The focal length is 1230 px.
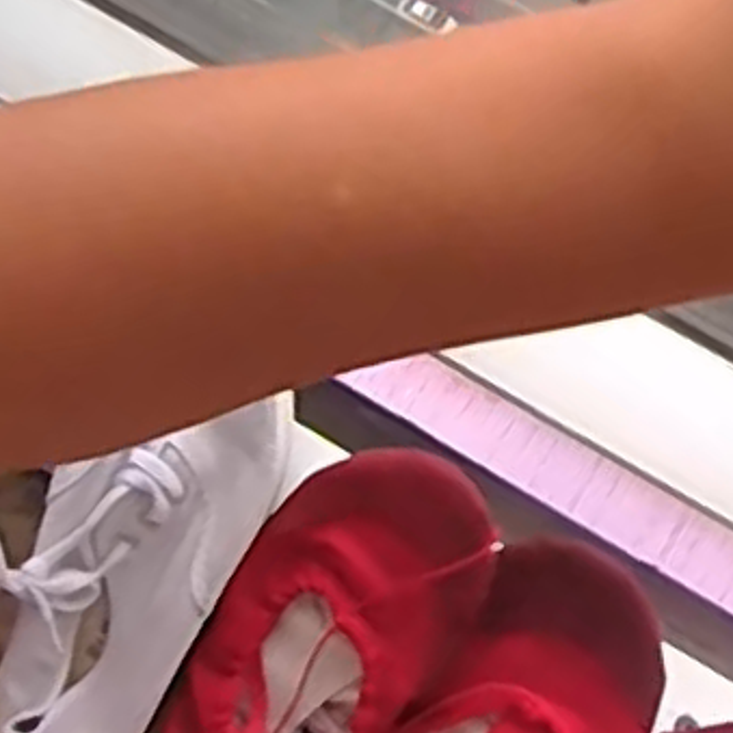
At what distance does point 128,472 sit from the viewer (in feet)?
1.423

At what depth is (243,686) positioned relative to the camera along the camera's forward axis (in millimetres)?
448

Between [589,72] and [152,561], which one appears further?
[152,561]

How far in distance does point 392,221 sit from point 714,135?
55mm

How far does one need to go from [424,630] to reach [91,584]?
123 mm

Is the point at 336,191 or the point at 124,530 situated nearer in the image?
the point at 336,191

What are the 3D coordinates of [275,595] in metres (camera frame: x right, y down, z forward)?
(-0.033, 0.083, 0.443)

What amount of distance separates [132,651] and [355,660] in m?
0.082

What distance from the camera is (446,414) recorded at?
2.427 feet

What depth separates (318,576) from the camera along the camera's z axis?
0.437m

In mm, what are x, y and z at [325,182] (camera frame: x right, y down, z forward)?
(-7, -32, 216)

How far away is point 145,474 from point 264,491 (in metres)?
0.043

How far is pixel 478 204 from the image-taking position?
20.5cm

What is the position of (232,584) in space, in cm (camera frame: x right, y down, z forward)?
(-4.9, 8.0, 44.5)

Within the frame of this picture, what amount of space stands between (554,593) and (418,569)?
0.049 meters

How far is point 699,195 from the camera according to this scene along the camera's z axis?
0.192 meters

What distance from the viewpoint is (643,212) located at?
197mm

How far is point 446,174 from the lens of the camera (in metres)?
0.207

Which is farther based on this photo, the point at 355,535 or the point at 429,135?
the point at 355,535

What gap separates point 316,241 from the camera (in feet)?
0.707

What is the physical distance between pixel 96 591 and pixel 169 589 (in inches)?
1.14
